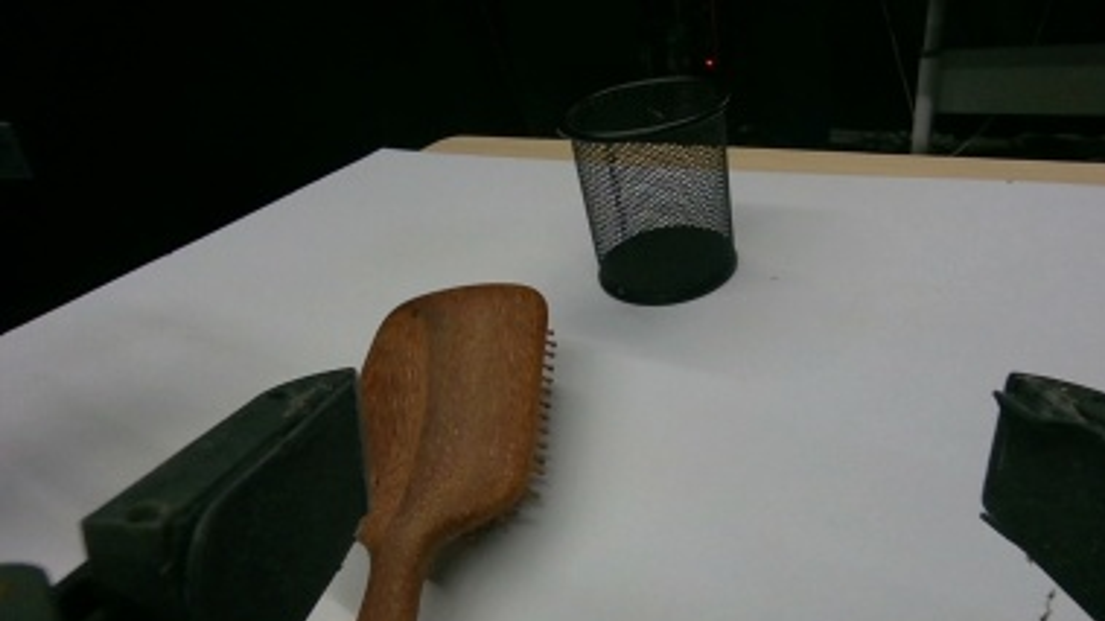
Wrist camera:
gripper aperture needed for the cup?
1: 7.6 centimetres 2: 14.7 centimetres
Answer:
1
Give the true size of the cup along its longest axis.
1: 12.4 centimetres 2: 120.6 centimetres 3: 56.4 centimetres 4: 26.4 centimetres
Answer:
1
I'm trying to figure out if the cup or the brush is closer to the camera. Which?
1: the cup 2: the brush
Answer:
2
